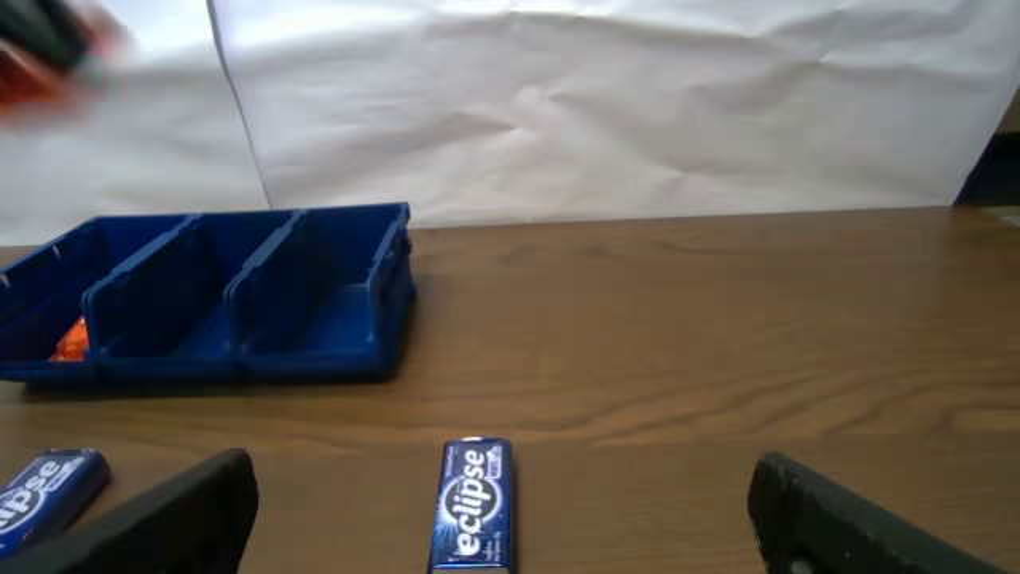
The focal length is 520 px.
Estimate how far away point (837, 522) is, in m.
0.074
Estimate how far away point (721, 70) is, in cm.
51.4
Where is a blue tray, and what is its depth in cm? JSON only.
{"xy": [257, 294], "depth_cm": 36.8}
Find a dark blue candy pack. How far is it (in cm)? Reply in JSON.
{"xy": [472, 533], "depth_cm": 24.3}
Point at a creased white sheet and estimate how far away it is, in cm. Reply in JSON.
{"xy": [498, 110], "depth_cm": 53.5}
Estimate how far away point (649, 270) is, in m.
0.505
